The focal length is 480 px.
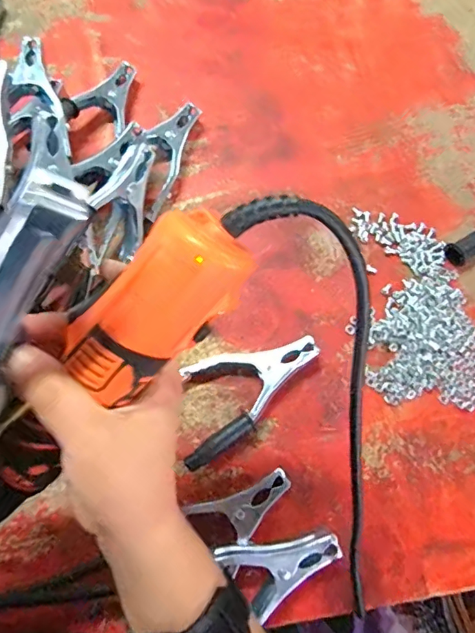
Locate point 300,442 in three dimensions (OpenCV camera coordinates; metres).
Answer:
(0.053, 0.106, 0.418)

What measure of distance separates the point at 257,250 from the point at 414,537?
0.897 feet

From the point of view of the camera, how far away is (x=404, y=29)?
20.35 inches

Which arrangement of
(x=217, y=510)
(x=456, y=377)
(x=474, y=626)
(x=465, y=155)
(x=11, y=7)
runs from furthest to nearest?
(x=474, y=626) > (x=11, y=7) > (x=465, y=155) > (x=456, y=377) > (x=217, y=510)

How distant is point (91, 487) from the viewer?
0.235m

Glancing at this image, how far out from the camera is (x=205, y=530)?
1.235ft

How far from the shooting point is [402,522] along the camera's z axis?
0.402 m

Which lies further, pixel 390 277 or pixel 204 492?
pixel 390 277

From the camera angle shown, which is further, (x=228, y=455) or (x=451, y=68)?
(x=451, y=68)

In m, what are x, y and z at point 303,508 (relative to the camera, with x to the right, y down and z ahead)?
(0.053, 0.155, 0.406)

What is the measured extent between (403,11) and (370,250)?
300 millimetres

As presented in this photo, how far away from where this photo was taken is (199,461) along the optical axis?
397mm

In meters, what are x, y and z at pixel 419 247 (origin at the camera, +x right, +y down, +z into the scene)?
(0.173, -0.066, 0.455)

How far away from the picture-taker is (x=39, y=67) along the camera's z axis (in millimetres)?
435

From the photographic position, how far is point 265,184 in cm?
47.9

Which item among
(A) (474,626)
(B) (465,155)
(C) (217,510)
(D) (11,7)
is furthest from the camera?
(A) (474,626)

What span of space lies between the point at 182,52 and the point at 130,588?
1.670ft

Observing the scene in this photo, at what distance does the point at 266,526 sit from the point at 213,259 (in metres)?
0.283

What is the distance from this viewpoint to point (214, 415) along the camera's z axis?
1.389 ft

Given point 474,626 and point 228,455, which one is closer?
point 228,455

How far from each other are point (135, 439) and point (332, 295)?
0.865 ft

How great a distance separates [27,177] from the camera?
0.371m

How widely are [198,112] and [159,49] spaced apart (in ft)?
0.367
